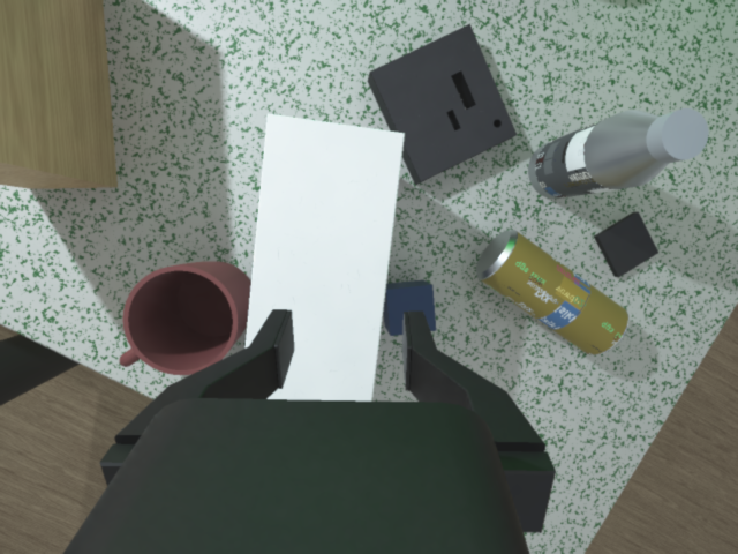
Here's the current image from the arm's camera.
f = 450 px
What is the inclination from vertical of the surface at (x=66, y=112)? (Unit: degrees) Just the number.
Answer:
0
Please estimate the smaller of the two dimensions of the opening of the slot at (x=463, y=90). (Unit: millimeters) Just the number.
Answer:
10
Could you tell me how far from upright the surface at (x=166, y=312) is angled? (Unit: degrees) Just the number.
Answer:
3
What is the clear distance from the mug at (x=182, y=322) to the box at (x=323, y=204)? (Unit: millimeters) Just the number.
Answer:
11
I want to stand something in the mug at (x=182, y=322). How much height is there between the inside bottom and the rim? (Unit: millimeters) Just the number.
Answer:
91
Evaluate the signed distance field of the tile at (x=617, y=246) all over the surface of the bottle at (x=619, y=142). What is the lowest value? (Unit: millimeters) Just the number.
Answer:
48
